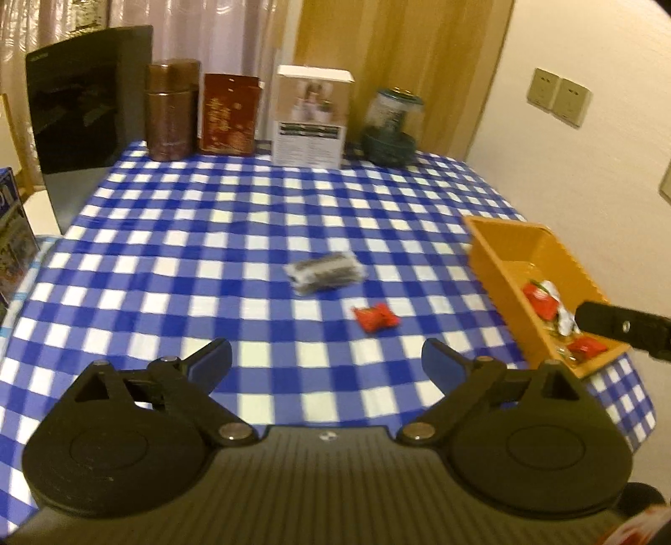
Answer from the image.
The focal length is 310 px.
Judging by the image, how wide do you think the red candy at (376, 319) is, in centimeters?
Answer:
2.8 centimeters
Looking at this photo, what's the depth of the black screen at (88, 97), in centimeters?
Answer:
53.5 centimeters
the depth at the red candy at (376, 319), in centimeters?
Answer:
32.0 centimeters
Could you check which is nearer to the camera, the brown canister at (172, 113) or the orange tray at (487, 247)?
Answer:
The orange tray
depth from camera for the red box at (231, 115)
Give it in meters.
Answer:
0.528 meters
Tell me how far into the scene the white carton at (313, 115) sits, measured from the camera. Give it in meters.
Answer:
0.522 meters
